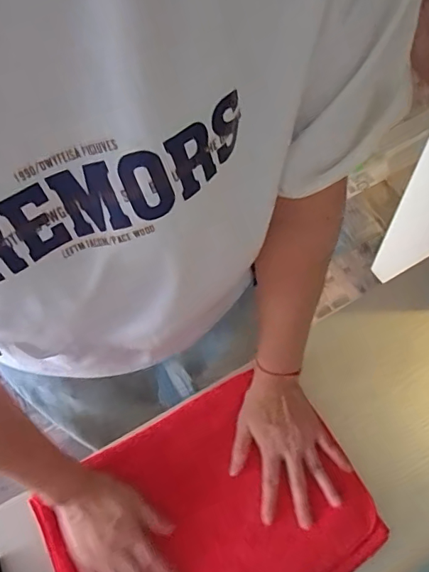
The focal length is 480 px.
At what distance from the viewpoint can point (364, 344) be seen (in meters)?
0.696

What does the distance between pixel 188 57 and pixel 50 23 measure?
0.056m

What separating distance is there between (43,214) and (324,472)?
474 mm

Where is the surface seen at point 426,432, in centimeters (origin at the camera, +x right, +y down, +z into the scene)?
(29.3, 20.2, 63.6)

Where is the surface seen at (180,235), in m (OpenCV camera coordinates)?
(-0.019, -0.028, 0.283)

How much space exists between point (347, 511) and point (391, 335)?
265 millimetres

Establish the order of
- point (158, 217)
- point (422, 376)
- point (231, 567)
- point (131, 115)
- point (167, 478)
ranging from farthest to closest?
1. point (422, 376)
2. point (167, 478)
3. point (231, 567)
4. point (158, 217)
5. point (131, 115)

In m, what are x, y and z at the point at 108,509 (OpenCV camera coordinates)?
(-0.125, 0.262, 0.540)

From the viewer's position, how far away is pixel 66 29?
20.1 centimetres

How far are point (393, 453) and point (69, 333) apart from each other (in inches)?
19.36

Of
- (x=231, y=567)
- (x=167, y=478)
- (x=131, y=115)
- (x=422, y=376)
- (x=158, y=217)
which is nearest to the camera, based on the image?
(x=131, y=115)

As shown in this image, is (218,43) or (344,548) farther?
(344,548)

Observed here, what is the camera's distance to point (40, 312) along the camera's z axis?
0.293 meters

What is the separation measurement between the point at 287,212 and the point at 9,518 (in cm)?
141.5

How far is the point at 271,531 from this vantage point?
1.794ft

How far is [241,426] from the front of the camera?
59.5 centimetres

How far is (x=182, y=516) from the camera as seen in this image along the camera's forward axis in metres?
0.565

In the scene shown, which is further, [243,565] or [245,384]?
[245,384]

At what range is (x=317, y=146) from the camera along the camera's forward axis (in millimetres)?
332

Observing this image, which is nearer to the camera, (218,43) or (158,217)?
(218,43)

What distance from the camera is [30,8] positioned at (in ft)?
0.643

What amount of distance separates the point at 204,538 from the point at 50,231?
0.449 m

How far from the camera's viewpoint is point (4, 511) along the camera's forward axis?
139.8 centimetres
